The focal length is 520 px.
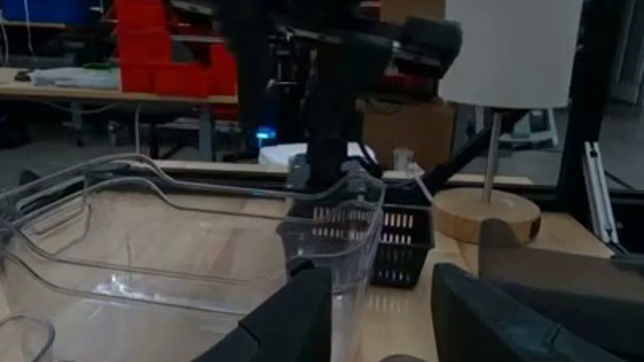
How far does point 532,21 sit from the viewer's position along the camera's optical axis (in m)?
0.576

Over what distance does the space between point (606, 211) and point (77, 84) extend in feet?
7.069

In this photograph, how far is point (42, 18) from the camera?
3.625 meters

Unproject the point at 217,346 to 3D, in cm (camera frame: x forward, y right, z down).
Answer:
(6.8, -1.4, 2.2)

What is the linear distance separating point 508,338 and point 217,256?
0.544 m

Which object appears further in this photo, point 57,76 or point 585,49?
point 57,76

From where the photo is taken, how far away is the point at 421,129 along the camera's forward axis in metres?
2.569

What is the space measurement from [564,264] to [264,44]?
1.583ft

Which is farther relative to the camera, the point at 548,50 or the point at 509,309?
the point at 548,50

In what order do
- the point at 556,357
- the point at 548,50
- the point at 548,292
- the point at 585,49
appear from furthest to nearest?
1. the point at 585,49
2. the point at 548,50
3. the point at 548,292
4. the point at 556,357

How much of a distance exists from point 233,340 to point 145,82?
2323 millimetres

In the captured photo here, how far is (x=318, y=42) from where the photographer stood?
0.318m

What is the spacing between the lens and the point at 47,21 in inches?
142.00

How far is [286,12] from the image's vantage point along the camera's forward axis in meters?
0.310

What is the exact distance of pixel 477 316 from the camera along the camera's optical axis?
0.258 ft

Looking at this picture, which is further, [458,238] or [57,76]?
[57,76]

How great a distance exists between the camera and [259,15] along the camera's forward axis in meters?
0.311

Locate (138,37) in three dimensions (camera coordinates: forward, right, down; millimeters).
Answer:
(2187, -751, -586)

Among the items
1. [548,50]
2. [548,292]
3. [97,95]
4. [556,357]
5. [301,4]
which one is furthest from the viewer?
[97,95]

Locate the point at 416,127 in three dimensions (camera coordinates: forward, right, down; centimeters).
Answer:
(257.2, 47.0, -26.1)

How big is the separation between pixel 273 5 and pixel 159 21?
2.045 metres

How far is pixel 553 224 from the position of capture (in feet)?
2.487

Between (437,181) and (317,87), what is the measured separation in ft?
1.605
